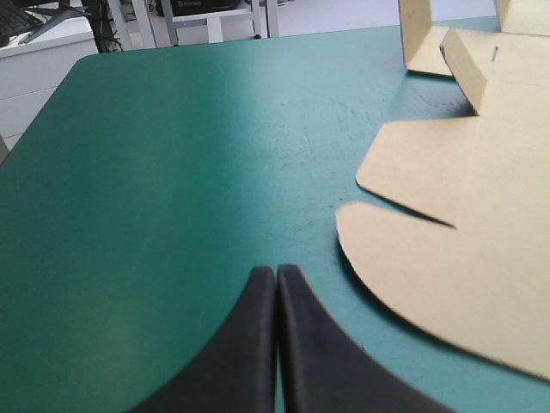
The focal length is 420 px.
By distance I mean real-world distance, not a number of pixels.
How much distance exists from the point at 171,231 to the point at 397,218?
203mm

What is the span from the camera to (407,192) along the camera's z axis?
0.402m

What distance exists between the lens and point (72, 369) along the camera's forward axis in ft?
0.962

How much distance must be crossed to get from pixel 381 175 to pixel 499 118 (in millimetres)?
172

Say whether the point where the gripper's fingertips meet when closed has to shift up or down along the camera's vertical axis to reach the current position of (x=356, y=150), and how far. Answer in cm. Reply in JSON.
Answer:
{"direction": "up", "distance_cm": 7.0}

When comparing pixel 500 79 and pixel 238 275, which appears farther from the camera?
pixel 500 79

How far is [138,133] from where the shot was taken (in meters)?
0.525

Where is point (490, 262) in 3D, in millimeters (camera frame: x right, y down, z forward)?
(169, 60, 332)

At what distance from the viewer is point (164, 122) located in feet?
1.774

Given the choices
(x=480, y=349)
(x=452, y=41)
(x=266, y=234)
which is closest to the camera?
(x=480, y=349)

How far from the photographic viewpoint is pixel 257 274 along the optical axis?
0.107 metres

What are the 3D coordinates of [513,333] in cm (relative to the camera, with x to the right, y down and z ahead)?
(16.1, 9.9, 28.7)

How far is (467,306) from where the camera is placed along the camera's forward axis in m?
0.305

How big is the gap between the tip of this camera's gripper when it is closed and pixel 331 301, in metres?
0.209

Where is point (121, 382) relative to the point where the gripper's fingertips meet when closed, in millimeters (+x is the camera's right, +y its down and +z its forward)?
(-101, 99, 163)

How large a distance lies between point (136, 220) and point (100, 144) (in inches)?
6.21

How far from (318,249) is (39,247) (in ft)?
0.821

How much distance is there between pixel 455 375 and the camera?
269 mm

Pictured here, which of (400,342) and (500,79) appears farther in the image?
(500,79)

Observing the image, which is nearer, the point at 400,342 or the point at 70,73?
the point at 400,342

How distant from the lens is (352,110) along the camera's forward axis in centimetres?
52.7

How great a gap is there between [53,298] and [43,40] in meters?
1.553

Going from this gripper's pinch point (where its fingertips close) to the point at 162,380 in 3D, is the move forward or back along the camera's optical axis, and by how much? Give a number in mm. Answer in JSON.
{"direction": "forward", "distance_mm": 162}

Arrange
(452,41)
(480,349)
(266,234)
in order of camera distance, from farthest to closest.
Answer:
(452,41) → (266,234) → (480,349)

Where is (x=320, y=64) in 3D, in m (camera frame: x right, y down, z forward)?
(0.073, -0.181, 0.637)

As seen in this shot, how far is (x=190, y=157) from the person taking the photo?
47.6 centimetres

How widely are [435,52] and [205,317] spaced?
49.8cm
